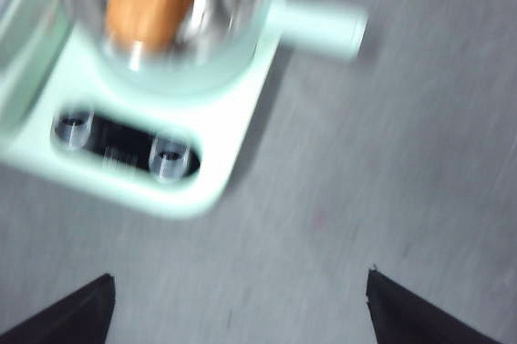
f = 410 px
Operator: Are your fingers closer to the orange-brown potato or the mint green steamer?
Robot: orange-brown potato
